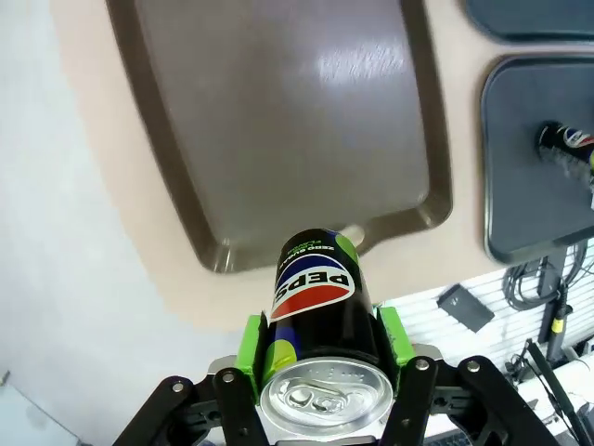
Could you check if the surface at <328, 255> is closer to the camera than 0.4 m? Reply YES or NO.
YES.

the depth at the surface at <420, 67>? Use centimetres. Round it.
28 cm.

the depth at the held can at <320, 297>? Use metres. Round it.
0.14 m.

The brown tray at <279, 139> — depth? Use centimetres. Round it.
33 cm.

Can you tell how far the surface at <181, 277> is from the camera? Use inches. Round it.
16 in.

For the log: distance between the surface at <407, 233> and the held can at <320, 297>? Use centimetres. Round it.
24 cm.

